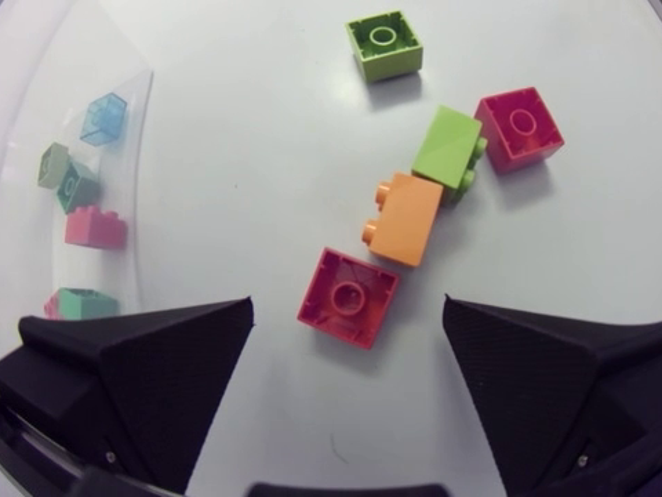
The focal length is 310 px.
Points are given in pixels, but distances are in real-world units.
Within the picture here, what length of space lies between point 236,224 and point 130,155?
0.359 ft

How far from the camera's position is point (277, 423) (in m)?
0.143

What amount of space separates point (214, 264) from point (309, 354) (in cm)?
6.8

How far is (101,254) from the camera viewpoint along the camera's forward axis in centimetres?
17.9

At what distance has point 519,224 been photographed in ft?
0.420

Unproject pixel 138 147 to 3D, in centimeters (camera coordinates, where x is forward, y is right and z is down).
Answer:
(18.2, -13.7, -6.8)

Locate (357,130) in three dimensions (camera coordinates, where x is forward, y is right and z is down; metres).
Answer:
(0.149, 0.013, -0.059)

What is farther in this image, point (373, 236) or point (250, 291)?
point (250, 291)

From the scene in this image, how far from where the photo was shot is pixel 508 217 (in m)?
0.130

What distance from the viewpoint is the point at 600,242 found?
0.116 m

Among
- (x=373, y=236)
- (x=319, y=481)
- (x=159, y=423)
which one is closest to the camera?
(x=159, y=423)

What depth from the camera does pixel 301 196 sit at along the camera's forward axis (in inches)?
5.98

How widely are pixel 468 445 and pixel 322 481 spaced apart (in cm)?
7.8

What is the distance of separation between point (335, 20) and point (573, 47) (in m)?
0.160

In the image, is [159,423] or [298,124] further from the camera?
[298,124]

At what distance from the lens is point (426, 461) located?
0.126m

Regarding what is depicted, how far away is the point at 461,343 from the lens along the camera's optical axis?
0.311ft

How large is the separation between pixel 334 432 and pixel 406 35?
20.6 centimetres

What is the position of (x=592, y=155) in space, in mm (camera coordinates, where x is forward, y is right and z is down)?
(120, 142, -48)

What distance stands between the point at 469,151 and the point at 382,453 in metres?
0.145

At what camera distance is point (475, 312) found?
0.280 feet

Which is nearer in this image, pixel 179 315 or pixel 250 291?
pixel 179 315

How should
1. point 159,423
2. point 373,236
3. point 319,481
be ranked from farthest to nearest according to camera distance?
point 319,481
point 373,236
point 159,423
